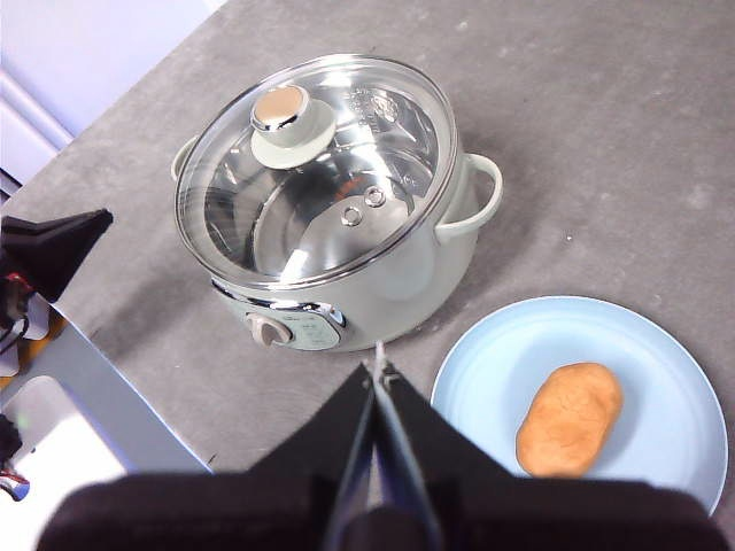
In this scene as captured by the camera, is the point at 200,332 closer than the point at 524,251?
No

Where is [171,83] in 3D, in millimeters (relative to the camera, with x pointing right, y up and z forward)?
(-309, 288, 784)

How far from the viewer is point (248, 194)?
1.598 feet

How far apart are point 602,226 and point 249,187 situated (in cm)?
32.6

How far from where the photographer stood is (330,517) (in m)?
0.070

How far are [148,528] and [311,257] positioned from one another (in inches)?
17.62

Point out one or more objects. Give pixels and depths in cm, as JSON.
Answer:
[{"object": "steamer", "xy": [334, 195], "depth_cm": 52.7}]

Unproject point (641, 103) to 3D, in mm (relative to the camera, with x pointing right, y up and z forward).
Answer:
(267, 172, 525)

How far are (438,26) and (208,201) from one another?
418mm

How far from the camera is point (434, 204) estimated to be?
1.204 feet

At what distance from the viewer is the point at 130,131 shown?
2.455 feet

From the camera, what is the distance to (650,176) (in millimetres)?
481

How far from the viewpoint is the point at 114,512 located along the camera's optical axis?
5.2cm

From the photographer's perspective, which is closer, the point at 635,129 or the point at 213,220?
the point at 213,220

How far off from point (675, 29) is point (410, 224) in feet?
1.404

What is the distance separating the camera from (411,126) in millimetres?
457

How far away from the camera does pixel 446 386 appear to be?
417mm

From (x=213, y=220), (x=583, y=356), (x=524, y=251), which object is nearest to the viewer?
(x=583, y=356)
